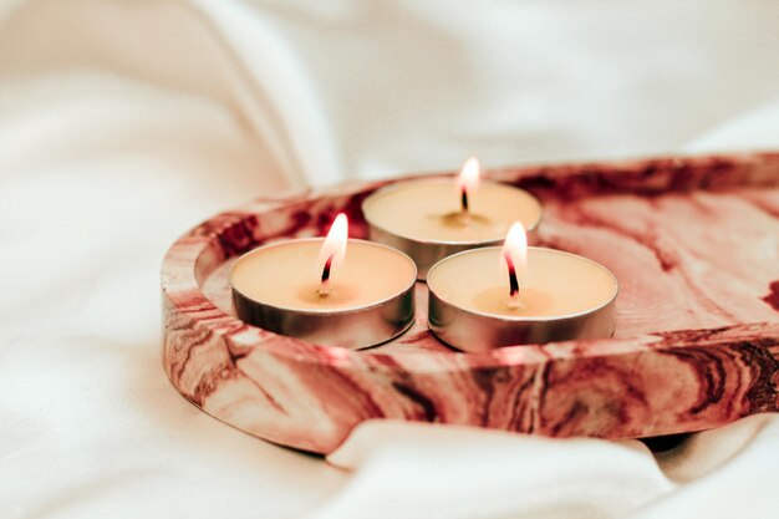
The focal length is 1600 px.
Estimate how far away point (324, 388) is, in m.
0.298
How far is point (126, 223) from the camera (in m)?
0.422
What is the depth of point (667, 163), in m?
0.403
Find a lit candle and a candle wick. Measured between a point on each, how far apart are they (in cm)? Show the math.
Lit candle: at (519, 295), depth: about 32.8 cm
Candle wick: at (513, 284), depth: about 32.1 cm
Difference in the image plane: about 0.3 cm
Depth difference = 32.8 - 32.1 = 0.7 cm
Straight-line distance = sqrt(difference in the image plane^2 + depth difference^2) = sqrt(0.3^2 + 0.7^2) = 0.8 cm
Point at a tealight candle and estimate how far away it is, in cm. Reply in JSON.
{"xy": [327, 289], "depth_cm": 32.9}
